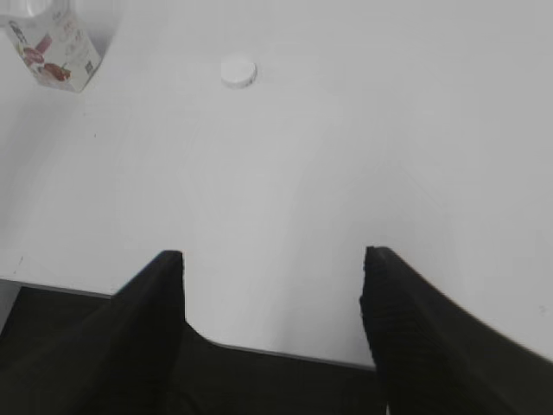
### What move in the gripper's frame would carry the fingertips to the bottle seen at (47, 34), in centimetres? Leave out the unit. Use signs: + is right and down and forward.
[-20.3, -4.3, 32.5]

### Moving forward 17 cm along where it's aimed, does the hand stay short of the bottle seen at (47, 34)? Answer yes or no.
yes

